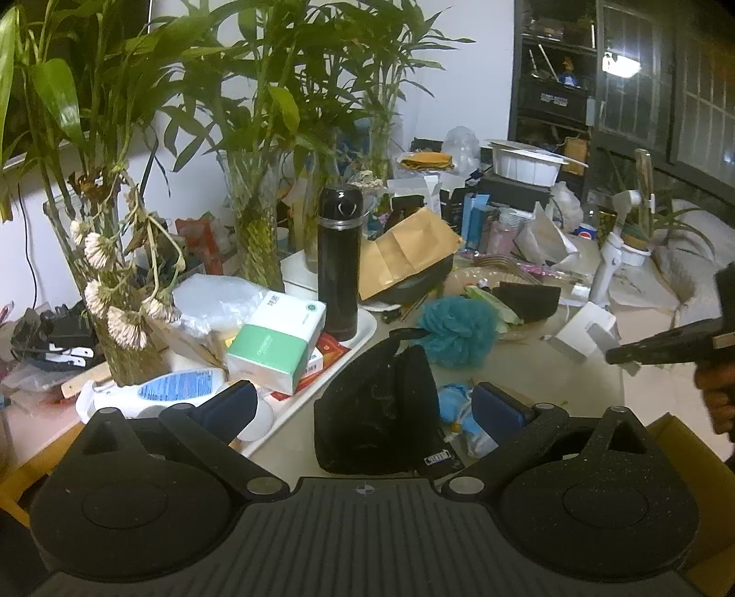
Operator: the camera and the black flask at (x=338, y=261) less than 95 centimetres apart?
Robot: Yes.
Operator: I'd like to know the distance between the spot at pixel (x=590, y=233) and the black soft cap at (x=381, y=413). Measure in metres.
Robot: 1.246 metres
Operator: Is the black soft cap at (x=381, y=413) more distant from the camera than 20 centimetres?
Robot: Yes.
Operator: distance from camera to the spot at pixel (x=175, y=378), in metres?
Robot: Depth: 0.389 metres.
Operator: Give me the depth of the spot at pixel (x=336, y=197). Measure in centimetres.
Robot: Looks like 44.0 centimetres.
